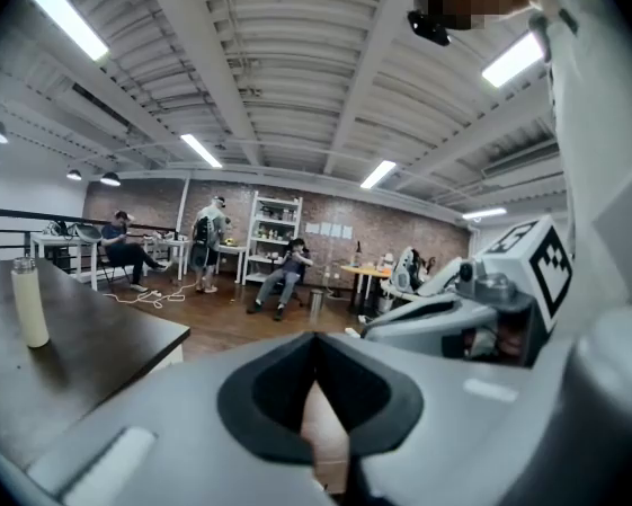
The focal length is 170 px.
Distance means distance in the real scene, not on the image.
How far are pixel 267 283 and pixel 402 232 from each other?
3671 millimetres

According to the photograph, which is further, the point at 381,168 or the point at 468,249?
the point at 468,249

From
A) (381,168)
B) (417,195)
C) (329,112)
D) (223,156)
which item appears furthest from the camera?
(417,195)

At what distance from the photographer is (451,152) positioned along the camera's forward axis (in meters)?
1.875

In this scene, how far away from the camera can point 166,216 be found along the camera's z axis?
3.316 metres

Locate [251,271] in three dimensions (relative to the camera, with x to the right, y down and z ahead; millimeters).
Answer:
(-1413, 399, 3591)

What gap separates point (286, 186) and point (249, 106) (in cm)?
198.1

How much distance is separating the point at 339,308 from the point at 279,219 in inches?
80.63

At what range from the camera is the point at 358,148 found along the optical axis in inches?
107.00

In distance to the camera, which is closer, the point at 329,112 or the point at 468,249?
the point at 329,112

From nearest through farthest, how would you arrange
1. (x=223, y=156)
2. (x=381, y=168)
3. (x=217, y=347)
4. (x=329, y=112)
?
(x=217, y=347), (x=329, y=112), (x=381, y=168), (x=223, y=156)

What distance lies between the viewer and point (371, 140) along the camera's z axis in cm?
243.3

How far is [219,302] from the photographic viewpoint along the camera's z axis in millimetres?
2095

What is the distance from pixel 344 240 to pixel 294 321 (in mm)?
2462

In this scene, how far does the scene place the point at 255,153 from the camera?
281.1 cm

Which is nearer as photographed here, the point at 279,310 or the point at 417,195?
the point at 279,310

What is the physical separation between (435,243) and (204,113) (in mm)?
6082

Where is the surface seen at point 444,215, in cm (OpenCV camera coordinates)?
(376.7, -108.2, 428.0)

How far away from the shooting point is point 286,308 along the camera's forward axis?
96.13 inches

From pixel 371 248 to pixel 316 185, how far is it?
2.026 m

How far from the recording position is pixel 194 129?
2.256m

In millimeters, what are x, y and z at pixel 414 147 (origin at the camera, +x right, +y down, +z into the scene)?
(1633, -1750, 2338)

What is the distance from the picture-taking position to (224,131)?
2407 mm
